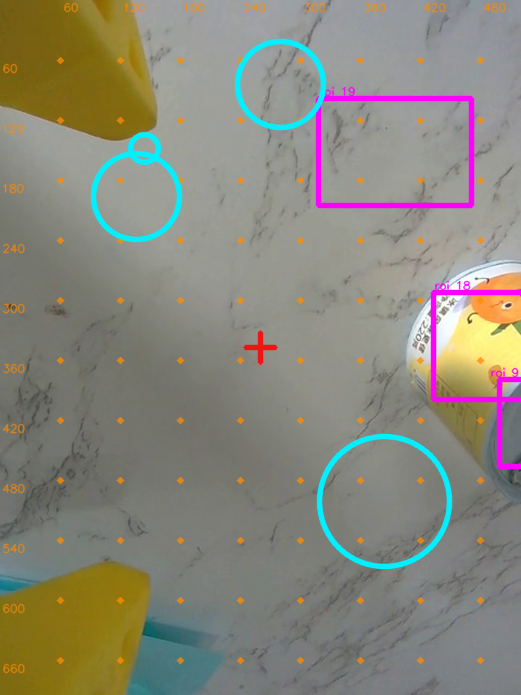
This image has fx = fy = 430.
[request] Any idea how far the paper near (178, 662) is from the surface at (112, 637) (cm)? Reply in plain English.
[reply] They're about 23.4 cm apart.
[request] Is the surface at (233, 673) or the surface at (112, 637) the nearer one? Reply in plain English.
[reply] The surface at (112, 637) is closer to the camera.
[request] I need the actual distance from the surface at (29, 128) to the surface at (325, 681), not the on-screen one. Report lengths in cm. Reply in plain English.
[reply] The distance is about 36.6 cm.
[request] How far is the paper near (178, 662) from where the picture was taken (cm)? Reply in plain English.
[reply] Close to 25.5 cm.
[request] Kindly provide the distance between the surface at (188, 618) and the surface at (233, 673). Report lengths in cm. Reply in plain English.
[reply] My estimate is 6.9 cm.
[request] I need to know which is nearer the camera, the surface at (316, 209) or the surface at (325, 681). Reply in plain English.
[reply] The surface at (316, 209) is closest.
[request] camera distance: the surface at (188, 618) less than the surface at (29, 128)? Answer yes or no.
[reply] No.
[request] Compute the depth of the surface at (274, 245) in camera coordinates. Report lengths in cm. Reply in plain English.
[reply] Looks like 15.9 cm.
